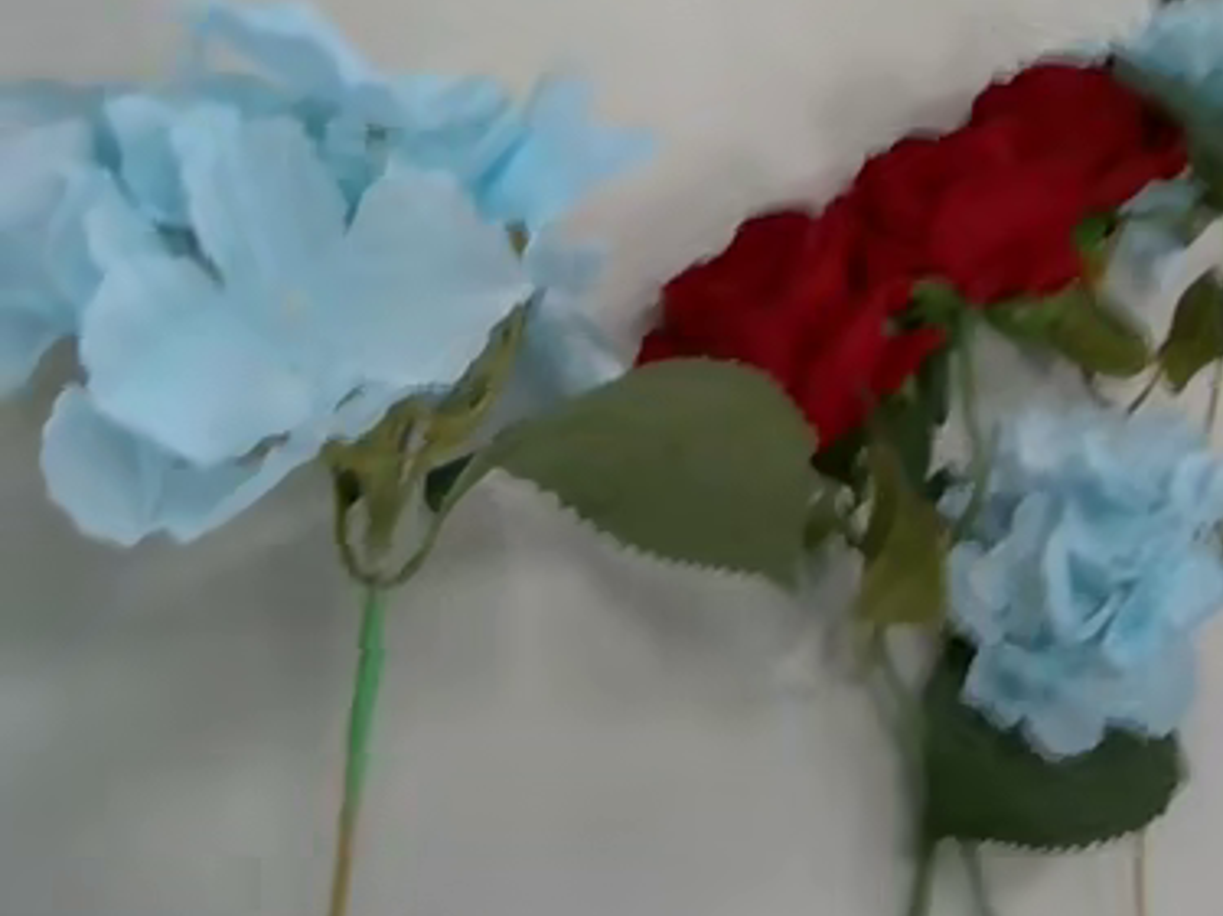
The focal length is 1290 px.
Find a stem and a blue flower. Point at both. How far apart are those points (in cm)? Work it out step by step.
Stem: pixel (373, 650), depth ~ 29.9 cm
Blue flower: pixel (1084, 578), depth ~ 42.3 cm
Gap across the image ~ 19.7 cm
Depth gap = 42.3 - 29.9 = 12.4 cm
Distance = sqrt(gap across the image**2 + depth gap**2) = sqrt(19.7**2 + 12.4**2) = 23.3 cm
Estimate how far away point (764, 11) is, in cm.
45.5
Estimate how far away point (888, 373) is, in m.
0.383
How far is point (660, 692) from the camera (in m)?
0.369
